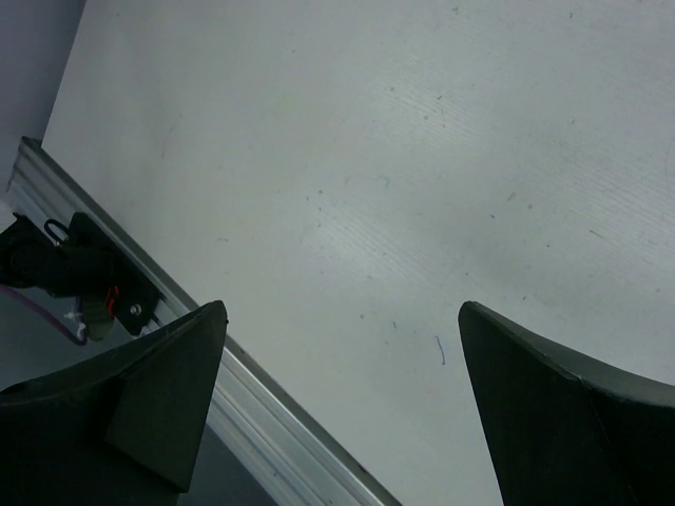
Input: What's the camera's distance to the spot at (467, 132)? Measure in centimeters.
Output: Approx. 32.7 cm
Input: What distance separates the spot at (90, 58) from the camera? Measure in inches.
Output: Approx. 22.4 in
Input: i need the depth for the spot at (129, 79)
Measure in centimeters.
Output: Approx. 52.7 cm
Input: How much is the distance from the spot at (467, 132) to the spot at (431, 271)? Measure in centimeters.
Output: Approx. 11.5 cm
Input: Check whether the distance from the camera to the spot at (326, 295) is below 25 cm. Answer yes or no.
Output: No
